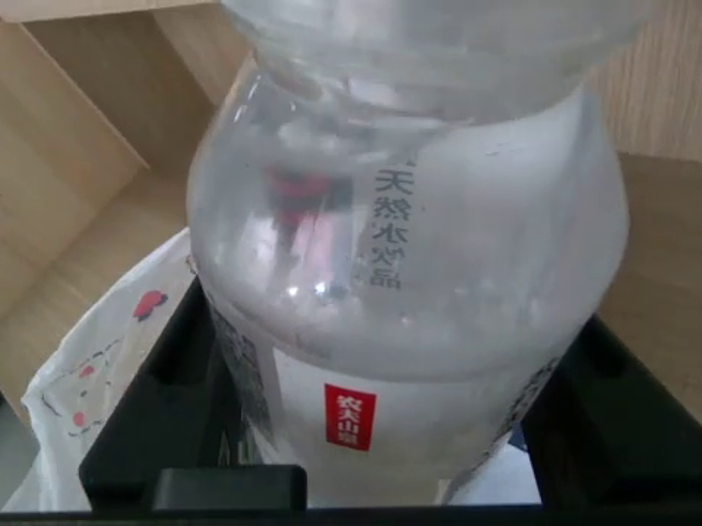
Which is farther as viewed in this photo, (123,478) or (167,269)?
(167,269)

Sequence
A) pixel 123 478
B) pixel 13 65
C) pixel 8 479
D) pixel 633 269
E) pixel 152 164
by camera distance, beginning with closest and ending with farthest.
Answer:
1. pixel 123 478
2. pixel 633 269
3. pixel 13 65
4. pixel 152 164
5. pixel 8 479

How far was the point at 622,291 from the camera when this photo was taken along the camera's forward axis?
14.62 inches

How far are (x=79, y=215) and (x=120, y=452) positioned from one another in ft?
2.224

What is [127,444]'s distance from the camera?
73 millimetres

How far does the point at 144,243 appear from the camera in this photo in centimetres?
58.7

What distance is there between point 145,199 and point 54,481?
1.475 ft

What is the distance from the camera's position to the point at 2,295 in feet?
1.968

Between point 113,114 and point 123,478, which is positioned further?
point 113,114

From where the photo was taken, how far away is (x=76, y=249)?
63.0 cm

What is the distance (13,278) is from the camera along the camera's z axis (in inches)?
23.80

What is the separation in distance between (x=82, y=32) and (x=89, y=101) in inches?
3.30

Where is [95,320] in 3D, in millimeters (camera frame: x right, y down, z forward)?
(-169, 38, 306)

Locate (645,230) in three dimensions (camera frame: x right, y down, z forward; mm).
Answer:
(239, -27, 400)

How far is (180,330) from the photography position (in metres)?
0.095

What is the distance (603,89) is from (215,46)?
46.5cm

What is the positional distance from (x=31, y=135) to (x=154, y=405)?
64.2cm

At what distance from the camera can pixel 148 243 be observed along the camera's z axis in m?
0.584

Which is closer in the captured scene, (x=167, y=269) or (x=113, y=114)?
(x=167, y=269)

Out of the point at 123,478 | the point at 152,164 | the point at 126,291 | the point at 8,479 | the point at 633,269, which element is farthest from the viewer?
the point at 8,479

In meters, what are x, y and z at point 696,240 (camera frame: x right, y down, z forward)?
(0.266, -0.018, 0.382)

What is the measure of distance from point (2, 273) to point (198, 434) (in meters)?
0.676

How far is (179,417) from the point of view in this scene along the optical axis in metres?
0.077
